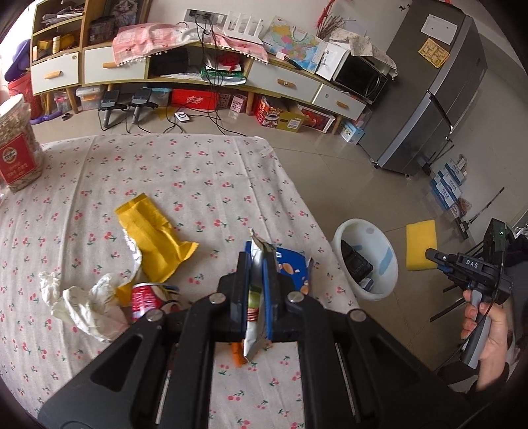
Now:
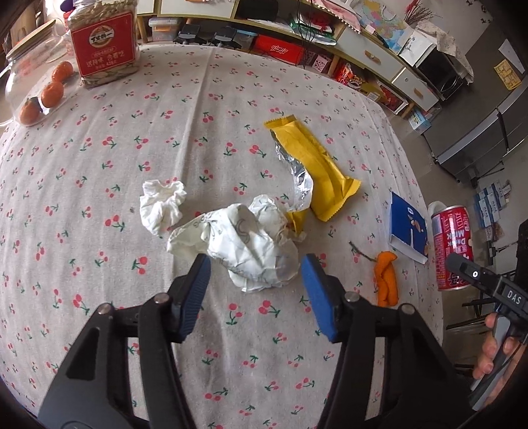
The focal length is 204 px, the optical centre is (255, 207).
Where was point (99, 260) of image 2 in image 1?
[30, 321]
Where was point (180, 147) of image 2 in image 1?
[60, 243]
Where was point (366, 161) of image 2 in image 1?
[222, 216]
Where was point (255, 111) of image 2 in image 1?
[113, 199]
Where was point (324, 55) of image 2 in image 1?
[239, 95]
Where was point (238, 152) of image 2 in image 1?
[97, 240]
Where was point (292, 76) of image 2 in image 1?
[157, 147]
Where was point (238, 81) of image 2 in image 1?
[106, 170]
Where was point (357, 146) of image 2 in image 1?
[213, 202]
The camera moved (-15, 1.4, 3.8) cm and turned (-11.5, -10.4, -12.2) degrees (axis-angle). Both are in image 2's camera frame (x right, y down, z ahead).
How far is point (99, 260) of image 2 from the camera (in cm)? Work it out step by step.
Match in image 1: (30, 321)
Lens distortion: too large to triangulate
Depth ≈ 12.0 cm
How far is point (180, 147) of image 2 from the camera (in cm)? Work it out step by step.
Match in image 1: (60, 243)
Lens distortion: too large to triangulate
Depth ≈ 17.6 cm
